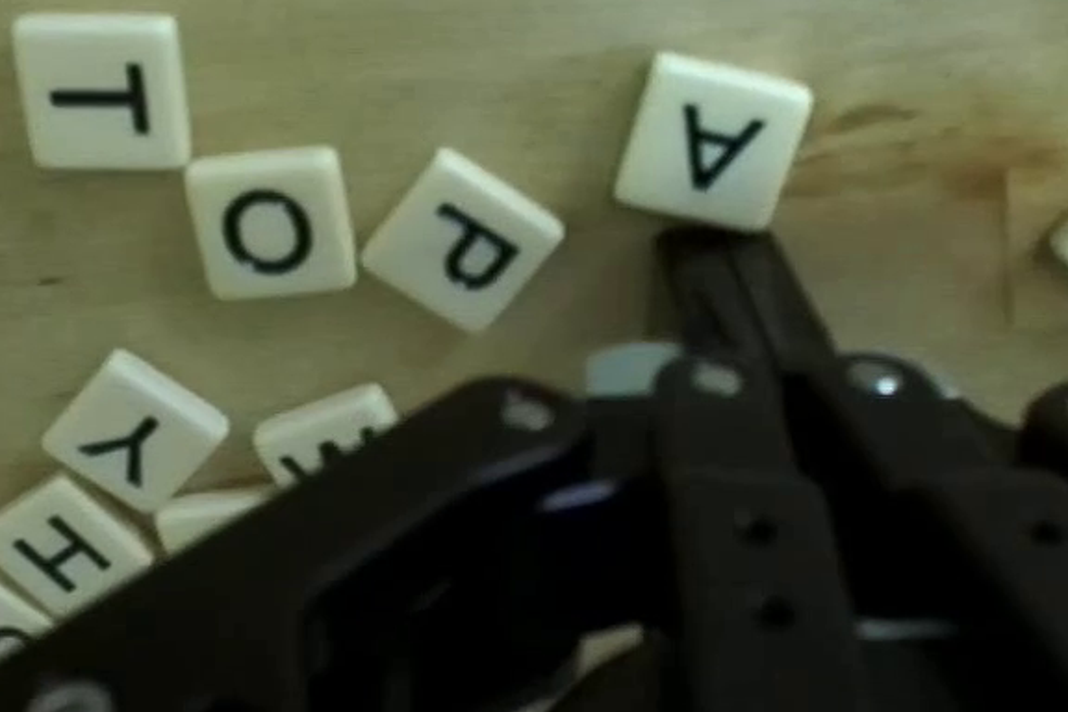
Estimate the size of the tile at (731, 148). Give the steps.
Physical size ≈ 2.0 cm
Endpoints: (632, 124), (792, 164)
Size in pixels = √((792 - 632)² + (164 - 124)²) = 165 px
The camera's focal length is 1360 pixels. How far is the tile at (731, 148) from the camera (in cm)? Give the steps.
Distance from the camera = focal length · physical size / size in pixels = 1360 · 2.0 / 165 = 16.5 cm
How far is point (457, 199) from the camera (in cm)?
16.4
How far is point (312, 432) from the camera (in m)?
0.180
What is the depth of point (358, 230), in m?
0.170
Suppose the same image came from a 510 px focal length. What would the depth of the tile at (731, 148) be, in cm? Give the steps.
Distance from the camera = focal length · physical size / size in pixels = 510 · 2.0 / 165 = 6.2 cm
